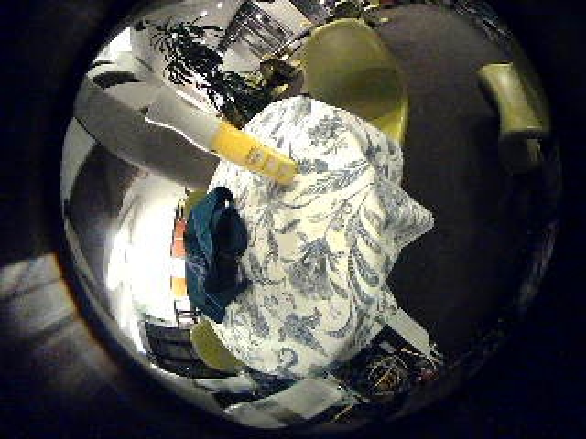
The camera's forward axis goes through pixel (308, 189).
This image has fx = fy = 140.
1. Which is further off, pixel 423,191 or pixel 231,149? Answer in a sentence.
It would be pixel 423,191.
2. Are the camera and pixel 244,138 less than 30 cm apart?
yes
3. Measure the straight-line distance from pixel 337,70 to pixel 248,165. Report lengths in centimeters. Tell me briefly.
Straight line: 59.4 cm.
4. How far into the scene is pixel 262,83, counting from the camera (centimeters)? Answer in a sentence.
It's about 263.8 cm away.
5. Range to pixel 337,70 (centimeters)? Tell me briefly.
48.8 cm from the camera.
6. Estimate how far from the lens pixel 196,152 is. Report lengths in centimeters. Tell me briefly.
About 134.6 cm.
